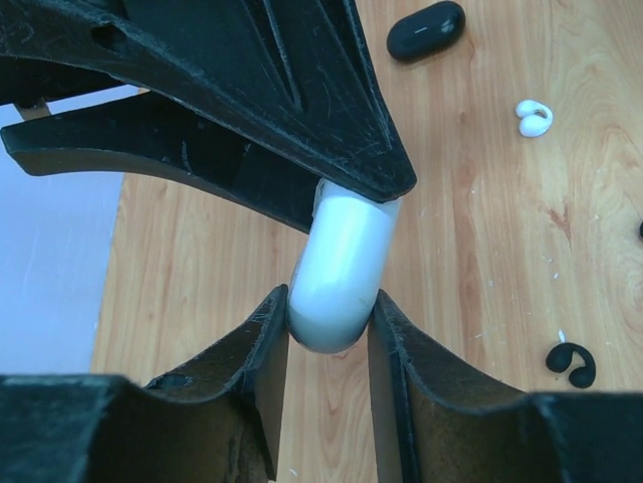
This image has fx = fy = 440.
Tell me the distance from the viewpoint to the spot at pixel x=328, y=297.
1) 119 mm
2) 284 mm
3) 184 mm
1
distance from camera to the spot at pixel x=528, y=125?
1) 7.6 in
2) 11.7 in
2
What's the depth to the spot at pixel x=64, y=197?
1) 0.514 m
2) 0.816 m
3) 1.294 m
1
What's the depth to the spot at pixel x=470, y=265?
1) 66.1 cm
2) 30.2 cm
2
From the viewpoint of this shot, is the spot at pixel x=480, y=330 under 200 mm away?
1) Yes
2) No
2
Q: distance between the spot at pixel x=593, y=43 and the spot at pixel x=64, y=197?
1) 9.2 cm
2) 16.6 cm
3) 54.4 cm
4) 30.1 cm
3
